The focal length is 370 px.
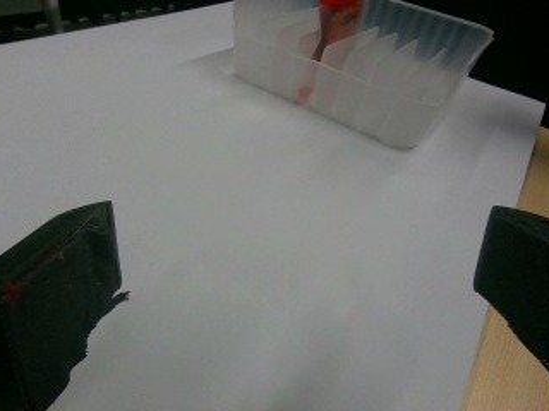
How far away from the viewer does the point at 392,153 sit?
0.339 meters

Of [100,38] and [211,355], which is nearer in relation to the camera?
[211,355]

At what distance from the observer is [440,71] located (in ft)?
1.236

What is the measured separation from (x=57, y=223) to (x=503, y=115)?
495 millimetres

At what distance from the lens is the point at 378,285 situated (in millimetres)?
221

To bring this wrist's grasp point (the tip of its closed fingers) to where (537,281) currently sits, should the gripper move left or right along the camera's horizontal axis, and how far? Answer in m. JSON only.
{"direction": "right", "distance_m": 0.040}

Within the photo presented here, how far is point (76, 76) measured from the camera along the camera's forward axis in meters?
0.353

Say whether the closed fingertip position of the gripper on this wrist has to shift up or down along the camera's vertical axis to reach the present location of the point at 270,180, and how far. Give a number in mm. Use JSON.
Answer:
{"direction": "up", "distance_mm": 25}

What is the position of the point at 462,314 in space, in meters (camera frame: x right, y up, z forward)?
(0.107, -0.062, 0.216)

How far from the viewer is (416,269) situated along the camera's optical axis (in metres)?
0.236

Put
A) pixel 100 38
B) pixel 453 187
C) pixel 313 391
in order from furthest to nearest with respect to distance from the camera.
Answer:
pixel 100 38, pixel 453 187, pixel 313 391

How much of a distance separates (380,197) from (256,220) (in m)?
0.102

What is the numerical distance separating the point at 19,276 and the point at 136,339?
4.79 inches

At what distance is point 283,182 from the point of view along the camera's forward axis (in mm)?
281

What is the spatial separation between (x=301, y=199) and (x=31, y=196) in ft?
0.578

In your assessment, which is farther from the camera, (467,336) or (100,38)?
(100,38)

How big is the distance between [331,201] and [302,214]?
2.9 cm

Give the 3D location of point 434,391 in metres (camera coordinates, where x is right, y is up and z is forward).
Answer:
(0.076, -0.088, 0.178)

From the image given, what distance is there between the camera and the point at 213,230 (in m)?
0.231

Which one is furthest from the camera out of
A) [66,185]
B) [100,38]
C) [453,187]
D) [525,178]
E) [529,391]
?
[100,38]

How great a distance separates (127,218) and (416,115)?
244mm

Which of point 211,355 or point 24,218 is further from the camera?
point 24,218

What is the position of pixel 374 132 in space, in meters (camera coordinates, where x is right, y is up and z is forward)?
(0.092, 0.067, 0.344)

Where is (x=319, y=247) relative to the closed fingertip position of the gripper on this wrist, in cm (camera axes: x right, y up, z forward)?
(2.2, -2.0, 12.3)

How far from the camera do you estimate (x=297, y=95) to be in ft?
1.214

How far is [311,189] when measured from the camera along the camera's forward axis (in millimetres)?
279

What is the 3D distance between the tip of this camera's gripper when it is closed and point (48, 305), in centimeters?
6.8
